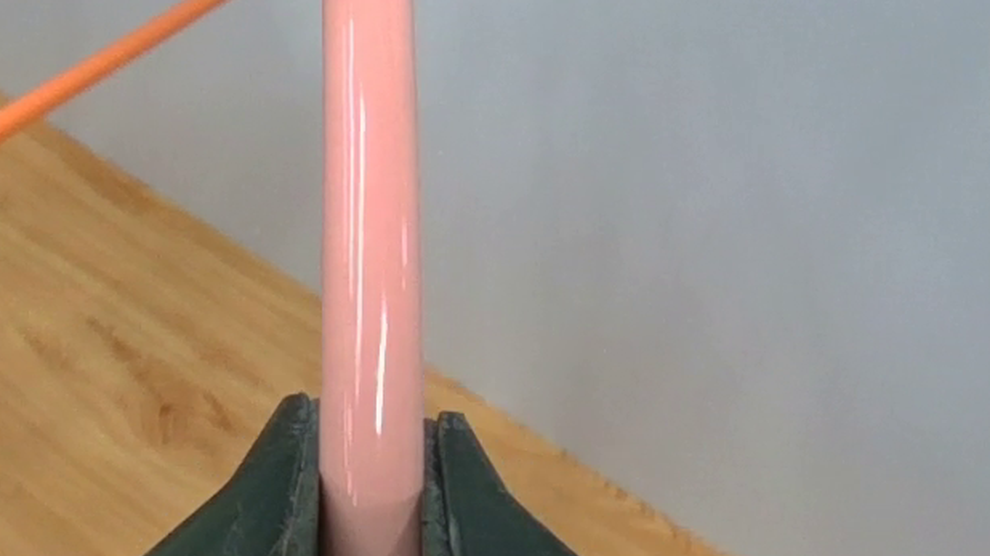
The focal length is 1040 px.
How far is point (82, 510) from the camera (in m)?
0.608
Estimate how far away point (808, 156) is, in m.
0.512
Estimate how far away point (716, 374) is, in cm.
61.5
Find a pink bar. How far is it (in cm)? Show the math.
Location: (374, 377)
Opposite edges: (322, 320), (420, 322)
Span in pixels = √((420 - 322)² + (322 - 320)²) = 98 px
Real span ≈ 1.1 cm
Depth = focal length · real span / span in pixels = 1040 · 1.1 / 98 = 11.7 cm
